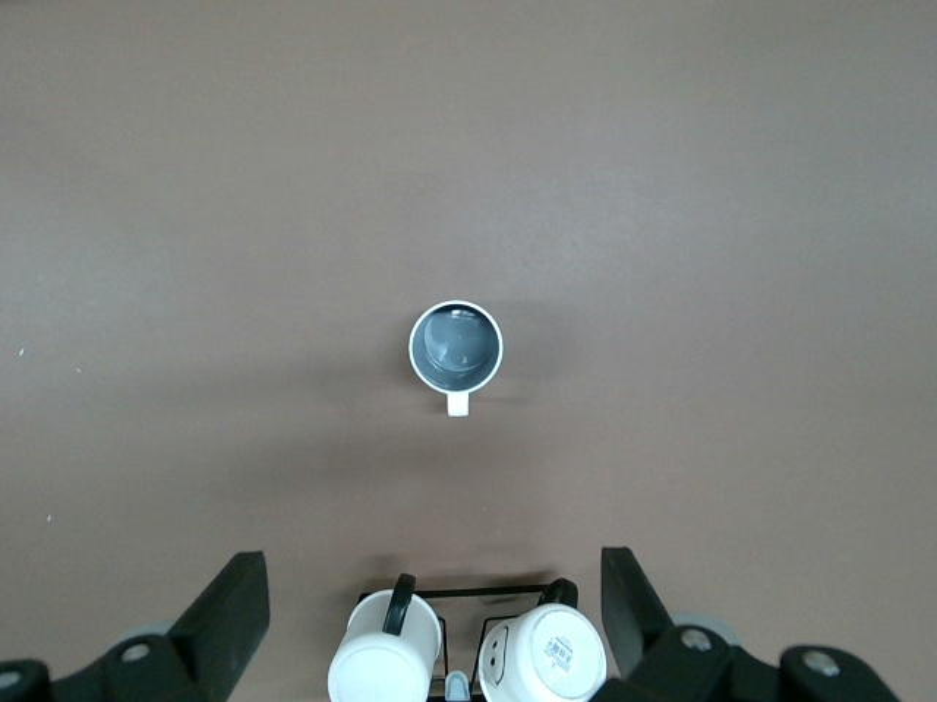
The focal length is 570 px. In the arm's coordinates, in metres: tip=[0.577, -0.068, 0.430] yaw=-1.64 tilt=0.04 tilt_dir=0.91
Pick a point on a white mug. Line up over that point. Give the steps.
White mug: at (388, 650)
Spot straight below the gripper: (471, 377)
Gap right in the picture ≈ -0.068 m
Gap up in the picture ≈ -0.214 m
Picture right, in the arm's axes = (cos(yaw), sin(yaw)) = (cos(-1.64), sin(-1.64)) = (-0.069, -0.998)
Picture up, in the arm's axes = (-sin(yaw), cos(yaw)) = (0.998, -0.069)
Move = gap right × picture right + gap up × picture up = -0.068 × (-0.069, -0.998) + (-0.214) × (0.998, -0.069) = (-0.209, 0.083) m
Goal = tip + move = (0.577, -0.068) + (-0.209, 0.083) = (0.368, 0.015) m
Distance to move = √((-0.209)² + 0.083²) = 0.225 m
Already lined up (within 0.02 m)? 0.225 ≥ 0.02, so no
